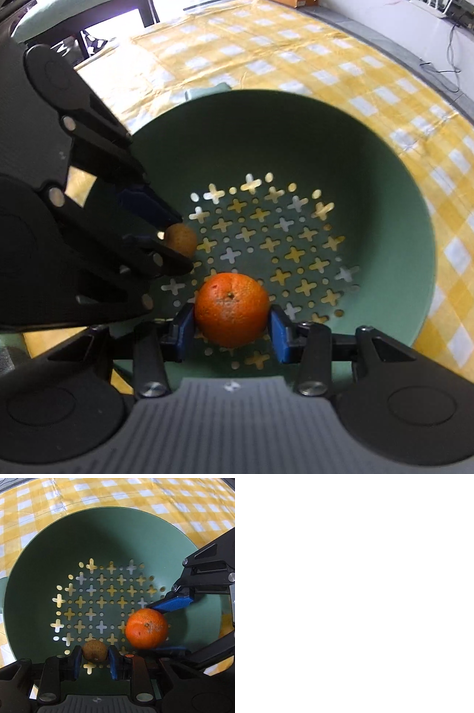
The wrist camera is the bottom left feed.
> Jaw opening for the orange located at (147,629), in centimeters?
Around 4.3 cm, I'd say.
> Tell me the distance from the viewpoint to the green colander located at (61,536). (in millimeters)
Estimated at 159 mm.
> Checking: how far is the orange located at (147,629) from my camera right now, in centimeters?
Looks like 14.7 cm.
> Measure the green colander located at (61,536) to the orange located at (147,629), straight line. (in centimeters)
Just about 12.8 cm.
